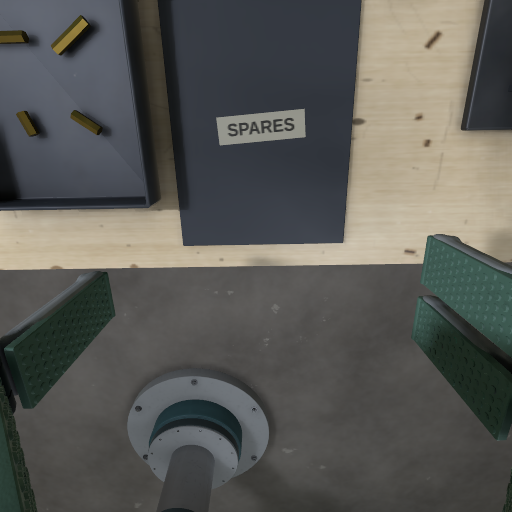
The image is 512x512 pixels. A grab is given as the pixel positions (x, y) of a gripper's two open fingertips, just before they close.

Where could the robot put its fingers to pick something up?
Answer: [[80, 142], [97, 103]]

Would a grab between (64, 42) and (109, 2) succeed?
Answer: No

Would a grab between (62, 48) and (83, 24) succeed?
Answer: No

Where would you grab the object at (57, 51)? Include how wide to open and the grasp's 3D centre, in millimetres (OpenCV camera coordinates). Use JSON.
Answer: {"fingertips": [[43, 65], [103, 6]], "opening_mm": 54, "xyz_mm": [-115, -137, 203]}

